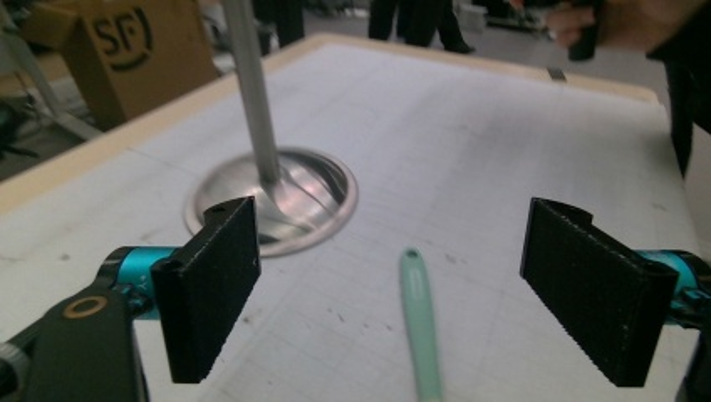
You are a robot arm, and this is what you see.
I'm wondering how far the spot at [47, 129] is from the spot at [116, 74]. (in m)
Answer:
It's about 0.589 m.
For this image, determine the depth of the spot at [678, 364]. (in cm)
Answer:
I'd say 20.7 cm.
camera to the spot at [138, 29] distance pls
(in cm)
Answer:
The spot at [138, 29] sits about 146.2 cm away.
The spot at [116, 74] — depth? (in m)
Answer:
About 1.442 m.
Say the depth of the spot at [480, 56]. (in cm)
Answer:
About 254.0 cm from the camera.
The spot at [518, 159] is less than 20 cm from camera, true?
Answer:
Nope.
